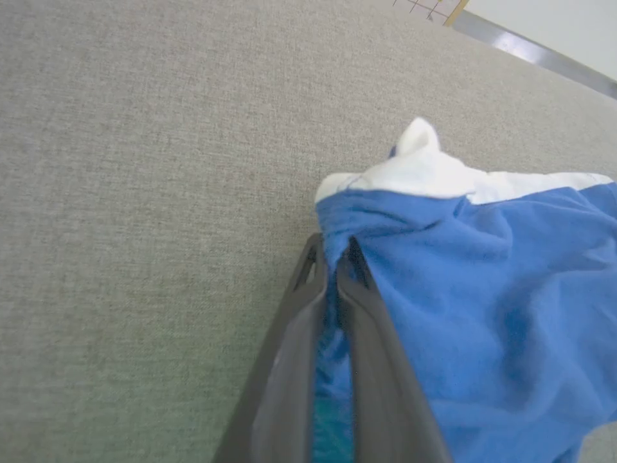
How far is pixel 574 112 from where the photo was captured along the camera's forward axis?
0.996ft

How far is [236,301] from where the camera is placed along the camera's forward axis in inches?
5.46

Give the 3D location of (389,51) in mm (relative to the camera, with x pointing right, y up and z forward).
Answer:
(63, 141, 236)

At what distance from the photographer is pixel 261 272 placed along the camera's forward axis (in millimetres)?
145

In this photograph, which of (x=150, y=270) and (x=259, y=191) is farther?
(x=259, y=191)

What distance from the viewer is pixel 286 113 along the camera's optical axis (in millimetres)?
179

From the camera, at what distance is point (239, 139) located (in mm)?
164

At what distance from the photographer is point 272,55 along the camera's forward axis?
0.633 feet

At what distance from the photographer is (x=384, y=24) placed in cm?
25.1

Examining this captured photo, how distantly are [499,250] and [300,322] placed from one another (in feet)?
0.437

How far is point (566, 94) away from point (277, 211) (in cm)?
36.3

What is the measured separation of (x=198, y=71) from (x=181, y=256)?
0.345ft

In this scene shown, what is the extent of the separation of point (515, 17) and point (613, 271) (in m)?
1.103

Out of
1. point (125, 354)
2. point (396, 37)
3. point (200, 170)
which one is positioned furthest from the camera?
point (396, 37)

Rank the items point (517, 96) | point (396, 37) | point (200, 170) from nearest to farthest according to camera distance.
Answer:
point (200, 170) < point (396, 37) < point (517, 96)

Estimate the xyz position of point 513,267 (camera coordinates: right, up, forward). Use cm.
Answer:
(11.0, -2.0, 16.5)

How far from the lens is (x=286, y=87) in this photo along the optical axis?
0.186 meters

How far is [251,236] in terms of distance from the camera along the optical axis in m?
0.149

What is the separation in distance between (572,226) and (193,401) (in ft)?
0.765

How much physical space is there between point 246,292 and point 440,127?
176 mm

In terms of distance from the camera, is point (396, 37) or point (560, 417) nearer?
point (560, 417)

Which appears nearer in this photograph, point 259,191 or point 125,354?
point 125,354

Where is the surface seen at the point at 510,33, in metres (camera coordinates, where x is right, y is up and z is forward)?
(0.657, 0.646, 0.952)
